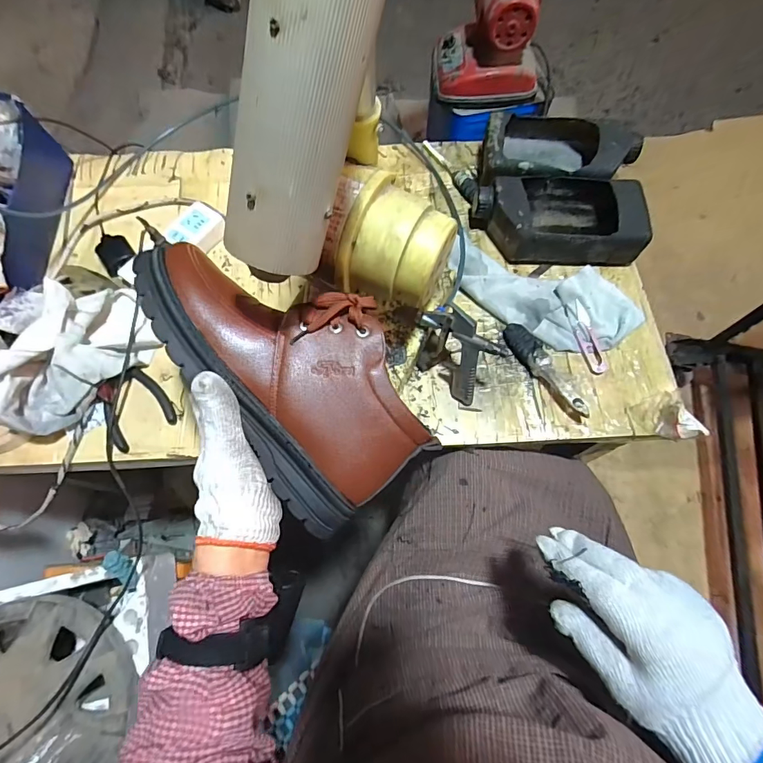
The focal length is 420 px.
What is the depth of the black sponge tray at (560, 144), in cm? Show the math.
Edges: (480, 148), (642, 148)
True size across the line of sight ≈ 24.4 cm
Size in pixels = 642 − 480 = 162 px
Depth = focal length × true size ÷ size in pixels = 420 × 24.4 ÷ 162 = 63.3 cm
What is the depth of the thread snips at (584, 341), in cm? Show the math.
Edges: (572, 302), (599, 375)
True size across the line of sight ≈ 10.4 cm
Size in pixels = √((599 − 572)² + (375 − 302)²) = 78 px
Depth = focal length × true size ÷ size in pixels = 420 × 10.4 ÷ 78 = 56.0 cm
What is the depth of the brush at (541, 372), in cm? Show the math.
Edges: (507, 324), (587, 418)
True size across the line of sight ≈ 15.8 cm
Size in pixels = √((587 − 507)² + (418 − 324)²) = 123 px
Depth = focal length × true size ÷ size in pixels = 420 × 15.8 ÷ 123 = 54.0 cm
